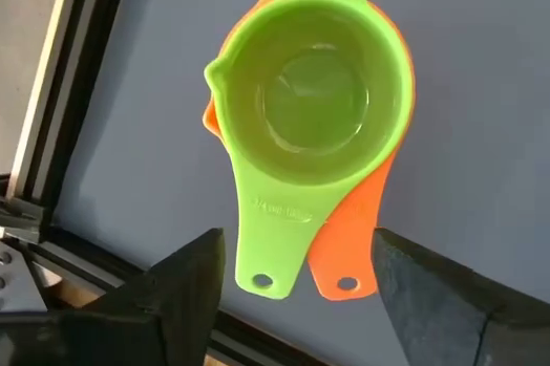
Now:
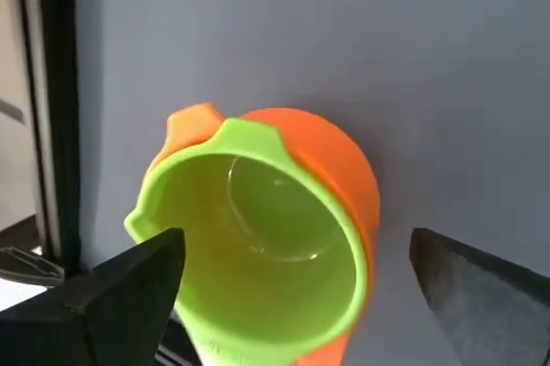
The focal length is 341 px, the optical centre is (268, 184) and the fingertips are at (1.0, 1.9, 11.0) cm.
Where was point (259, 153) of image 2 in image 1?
out of view
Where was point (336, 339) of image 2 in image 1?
[382, 166]
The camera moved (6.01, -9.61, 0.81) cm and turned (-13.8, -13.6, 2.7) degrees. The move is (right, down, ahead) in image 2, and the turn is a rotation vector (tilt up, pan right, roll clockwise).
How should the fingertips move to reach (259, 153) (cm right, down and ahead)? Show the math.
In image 1: out of view, so can't triangulate
Depth by eye: about 9.2 cm
Right of the camera = (x - centre x) * depth / focal length = (259 - 268) * 9.2 / 341 = -0.2 cm
Down from the camera = (y - centre y) * depth / focal length = (153 - 184) * 9.2 / 341 = -0.8 cm
Offset = (right, down, depth) - fingertips = (-0.2, -0.8, 9.2) - (1.0, 1.9, 11.0) = (-1.2, -2.7, -1.8) cm
If I closed now, would that point be between the fingertips? no
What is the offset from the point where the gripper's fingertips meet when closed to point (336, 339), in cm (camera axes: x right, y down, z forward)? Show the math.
In image 1: (382, 166)
Lens distortion: small
Without the rotation = (382, 166) rotated by (13.8, 13.6, -2.7) degrees = (487, 64)
Shift in y = 64 - 339 = -275 px
Pixels from centre = 64 - 184 = -120 px
Depth = (focal length * move down - pixels from centre * move ahead) / shift = (341 * (-9.61) - (-120) * 0.81) / (-275) = (-3277.01 - (-97.2)) / (-275) = -3179.81 / (-275) = 11.6 cm
Right of the camera = (x - centre x) * depth / focal length = (336 - 268) * 11.6 / 341 = 2.3 cm
Down from the camera = (y - centre y) * depth / focal length = (339 - 184) * 11.6 / 341 = 5.3 cm
Offset = (right, down, depth) - fingertips = (2.3, 5.3, 11.6) - (1.0, 1.9, 11.0) = (1.3, 3.4, 0.6) cm
If I closed now, would that point be between the fingertips? no
